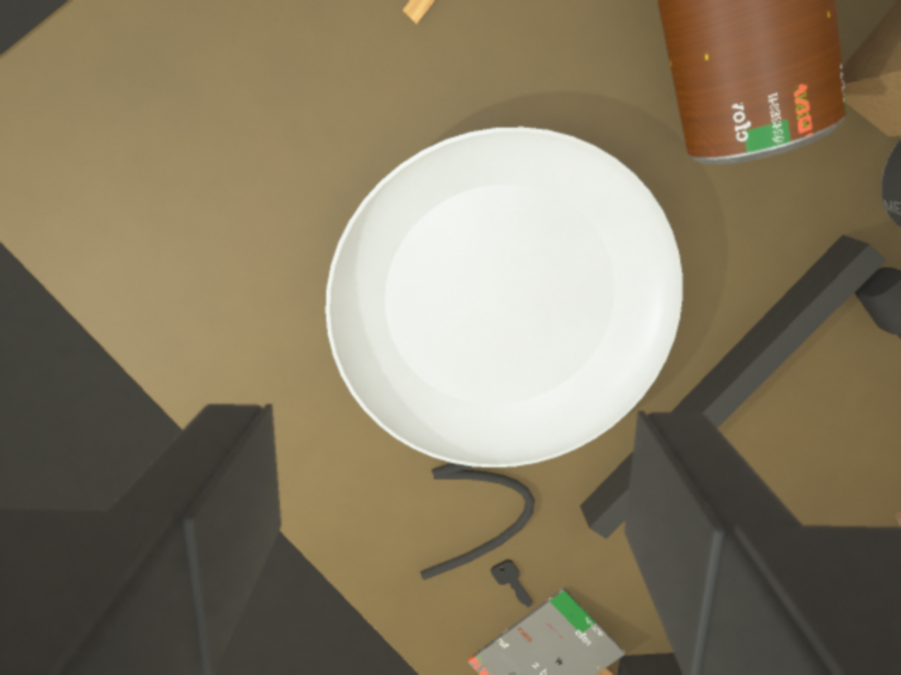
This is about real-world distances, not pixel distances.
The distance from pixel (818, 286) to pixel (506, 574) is 28.7 centimeters.
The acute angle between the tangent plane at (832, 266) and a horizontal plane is 90 deg.
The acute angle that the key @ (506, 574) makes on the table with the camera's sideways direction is 60 deg.
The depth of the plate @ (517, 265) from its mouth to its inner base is 2.4 centimeters.
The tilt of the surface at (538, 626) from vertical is 77 deg.
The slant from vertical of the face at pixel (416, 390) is 67 deg.
